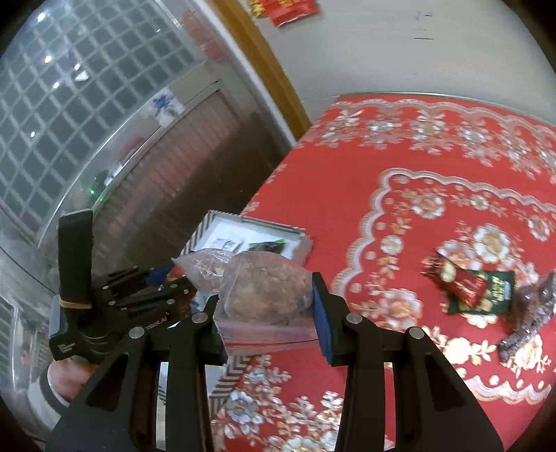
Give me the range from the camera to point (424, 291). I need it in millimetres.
185 mm
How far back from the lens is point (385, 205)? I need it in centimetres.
27.1 cm
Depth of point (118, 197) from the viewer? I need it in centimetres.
39.6 cm
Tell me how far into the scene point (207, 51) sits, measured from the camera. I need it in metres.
0.431 m
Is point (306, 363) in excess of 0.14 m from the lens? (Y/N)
Y
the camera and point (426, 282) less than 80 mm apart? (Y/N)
N
